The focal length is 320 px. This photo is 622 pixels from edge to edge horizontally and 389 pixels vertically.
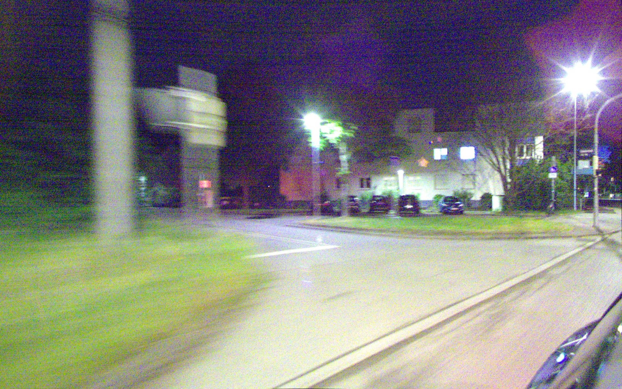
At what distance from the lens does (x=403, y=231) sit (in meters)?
13.5

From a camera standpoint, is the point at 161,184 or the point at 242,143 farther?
the point at 161,184

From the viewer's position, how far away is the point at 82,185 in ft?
33.9

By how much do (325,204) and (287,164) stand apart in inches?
483

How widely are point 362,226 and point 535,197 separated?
744 inches

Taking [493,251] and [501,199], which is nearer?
[493,251]

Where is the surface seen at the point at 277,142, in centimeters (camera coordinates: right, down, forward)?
(-295, -477, 3280)

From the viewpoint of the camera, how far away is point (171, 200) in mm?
44044

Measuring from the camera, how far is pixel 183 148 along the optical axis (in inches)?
1160

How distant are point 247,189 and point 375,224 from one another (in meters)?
20.7

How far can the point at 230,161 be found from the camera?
2995cm

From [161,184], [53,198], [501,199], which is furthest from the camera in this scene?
[161,184]

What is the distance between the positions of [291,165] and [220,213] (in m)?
14.1

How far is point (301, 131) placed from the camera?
41.7 metres

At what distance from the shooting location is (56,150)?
1036cm

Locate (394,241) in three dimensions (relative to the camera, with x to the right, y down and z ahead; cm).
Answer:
(314, 176, 1158)

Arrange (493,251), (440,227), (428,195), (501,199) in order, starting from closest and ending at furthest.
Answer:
(493,251), (440,227), (501,199), (428,195)

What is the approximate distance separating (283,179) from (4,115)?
102ft

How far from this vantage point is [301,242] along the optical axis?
11.8m

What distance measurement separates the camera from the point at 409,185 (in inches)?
1438

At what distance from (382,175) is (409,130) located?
579 centimetres

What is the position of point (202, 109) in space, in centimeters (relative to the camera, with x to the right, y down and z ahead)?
(-182, -137, 561)

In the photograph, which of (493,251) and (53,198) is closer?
(493,251)
